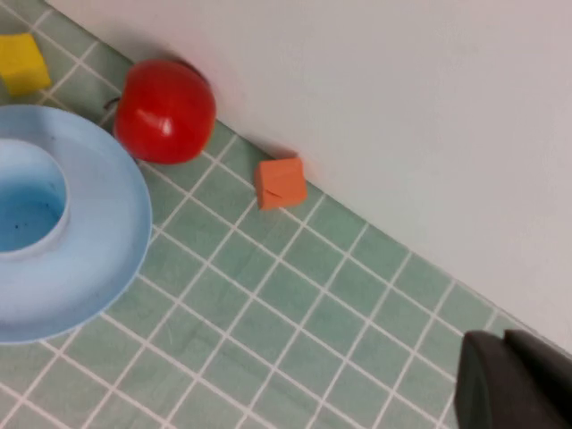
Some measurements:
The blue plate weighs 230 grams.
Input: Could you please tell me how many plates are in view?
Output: One plate.
Input: What depth does the camera see the spot at pixel (x=61, y=389) at? Tell me briefly.
Output: Depth: 41.0 cm.
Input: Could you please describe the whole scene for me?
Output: A light blue plate with a blue cup or bowl on it sits at the left of a green surface marked with a grid of pale lines. Near it are a yellow block, a shiny red round object that looks like an apple or tomato, and an orange block. A plain pale area fills the upper right, and part of something dark shows in the lower right corner.
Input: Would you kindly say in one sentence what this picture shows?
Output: The picture shows a blue plate holding a blue cup or bowl, with a red round object and two small blocks nearby on a green, grid-lined surface.
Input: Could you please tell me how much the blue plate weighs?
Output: 230 grams.
Input: What is the distance between the camera and the cup at (x=22, y=209)? Tell me briefly.
Output: Looks like 44.0 cm.
Input: How far is the cup at (x=22, y=209) located from the spot at pixel (x=278, y=229)? Tell me briefly.
Output: 21.3 cm
